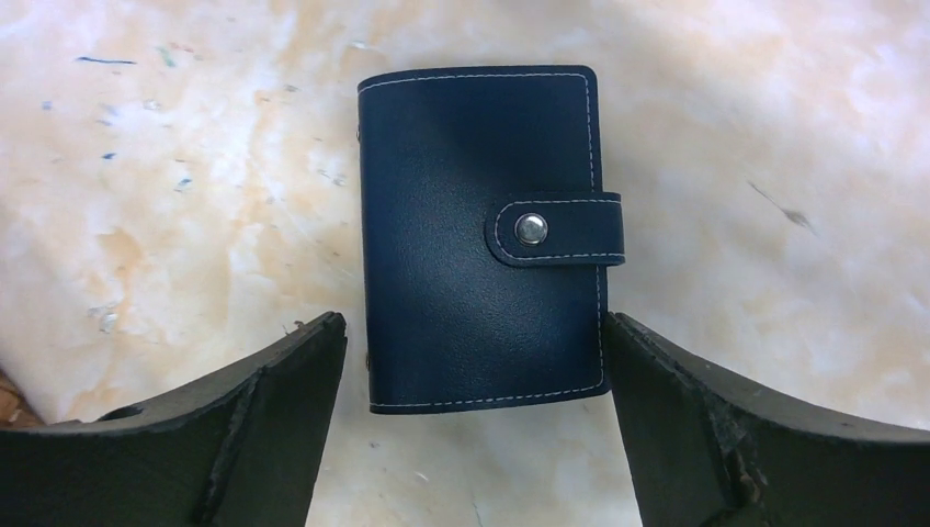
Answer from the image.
Width of the card holder please. I need it in millimetres. -> 77 mm
Please tell me the depth of the card holder as seen from the camera. I need it in millimetres. -> 138 mm
